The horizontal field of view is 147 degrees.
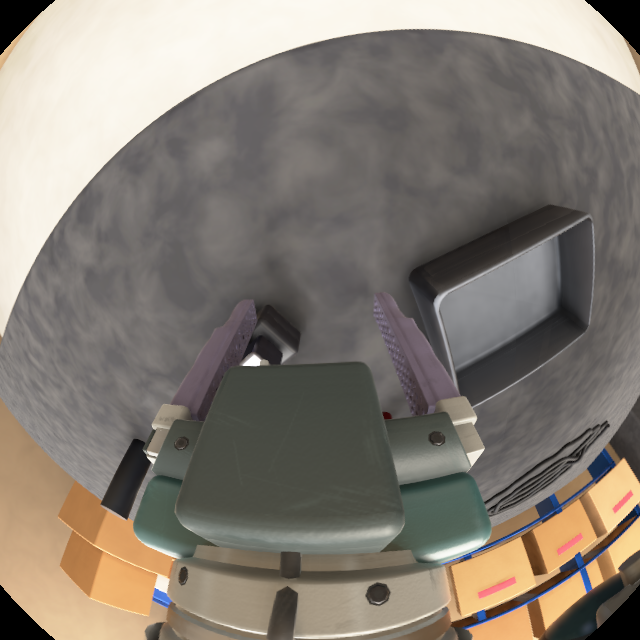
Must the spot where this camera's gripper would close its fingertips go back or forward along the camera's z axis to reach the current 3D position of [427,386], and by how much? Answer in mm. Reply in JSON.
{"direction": "back", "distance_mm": 84}

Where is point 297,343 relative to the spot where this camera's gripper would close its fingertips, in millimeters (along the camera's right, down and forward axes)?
(-13, 27, 23)

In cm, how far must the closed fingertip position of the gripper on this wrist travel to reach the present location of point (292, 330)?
4.0

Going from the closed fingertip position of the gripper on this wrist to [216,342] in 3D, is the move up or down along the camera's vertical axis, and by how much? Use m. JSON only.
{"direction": "down", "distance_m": 0.020}

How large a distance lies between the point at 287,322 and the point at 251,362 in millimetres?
55

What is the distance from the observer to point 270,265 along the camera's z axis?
18.6 cm

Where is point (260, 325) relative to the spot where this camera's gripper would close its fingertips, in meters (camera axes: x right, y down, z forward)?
(-0.038, 0.013, 0.006)

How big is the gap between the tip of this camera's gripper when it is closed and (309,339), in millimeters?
56

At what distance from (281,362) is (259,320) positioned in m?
0.038

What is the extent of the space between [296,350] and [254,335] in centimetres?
3.3

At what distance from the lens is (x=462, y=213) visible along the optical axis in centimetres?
16.5

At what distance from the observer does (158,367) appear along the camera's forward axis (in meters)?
0.235

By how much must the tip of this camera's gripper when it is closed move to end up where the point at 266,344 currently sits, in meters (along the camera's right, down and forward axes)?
(-0.034, 0.026, 0.003)

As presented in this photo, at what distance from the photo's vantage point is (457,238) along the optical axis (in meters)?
0.175

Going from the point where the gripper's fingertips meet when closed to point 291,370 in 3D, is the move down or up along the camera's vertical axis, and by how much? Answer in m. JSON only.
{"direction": "down", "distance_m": 0.019}

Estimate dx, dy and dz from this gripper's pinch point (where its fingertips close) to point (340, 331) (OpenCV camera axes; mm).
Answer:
(21, 19, 45)

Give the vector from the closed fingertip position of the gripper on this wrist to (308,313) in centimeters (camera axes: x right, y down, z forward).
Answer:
(-0.6, 0.4, 3.7)

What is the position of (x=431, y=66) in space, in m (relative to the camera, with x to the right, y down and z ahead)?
(0.086, -0.195, 0.107)

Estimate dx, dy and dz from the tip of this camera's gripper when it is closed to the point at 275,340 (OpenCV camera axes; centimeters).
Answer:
(-2.8, 2.4, 1.1)

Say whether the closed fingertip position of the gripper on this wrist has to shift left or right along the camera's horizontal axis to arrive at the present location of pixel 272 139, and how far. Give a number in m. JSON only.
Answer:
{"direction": "left", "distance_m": 0.029}
